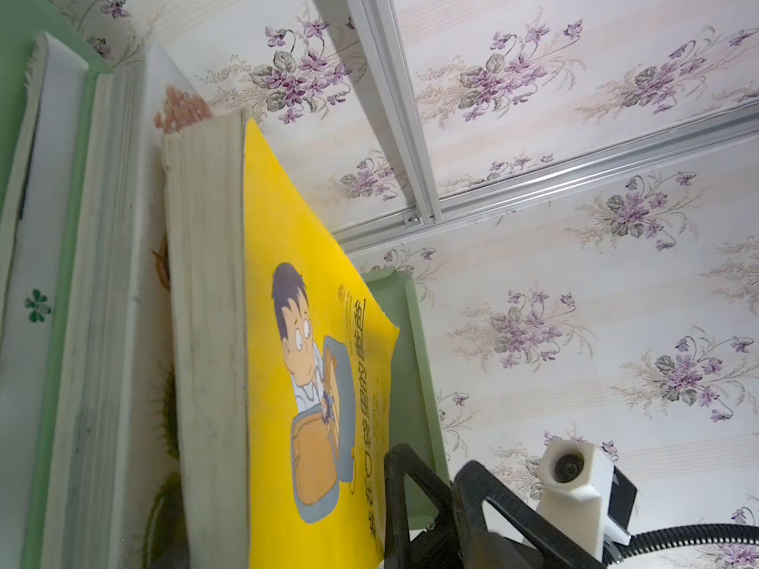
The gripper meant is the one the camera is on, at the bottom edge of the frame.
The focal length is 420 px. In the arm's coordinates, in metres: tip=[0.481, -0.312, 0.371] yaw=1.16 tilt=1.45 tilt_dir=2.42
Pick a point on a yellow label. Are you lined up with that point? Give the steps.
Yellow label: pixel (321, 336)
Spot straight below the gripper: (263, 565)
Error right in the image ≈ 0.020 m
Error up in the image ≈ 0.086 m
Image right, in the arm's axes = (cos(yaw), sin(yaw)) = (cos(1.16), sin(1.16)) = (0.399, 0.917)
Image up, in the arm's axes = (-sin(yaw), cos(yaw)) = (-0.917, 0.399)
Move = error right · image right + error up · image up = 0.020 · (0.399, 0.917) + 0.086 · (-0.917, 0.399) = (-0.071, 0.053) m
New position = tip + move = (0.481, -0.312) + (-0.071, 0.053) = (0.410, -0.259) m
Distance to move = √((-0.071)² + 0.053²) = 0.089 m
Lined up (within 0.02 m)? 0.089 ≥ 0.02, so no
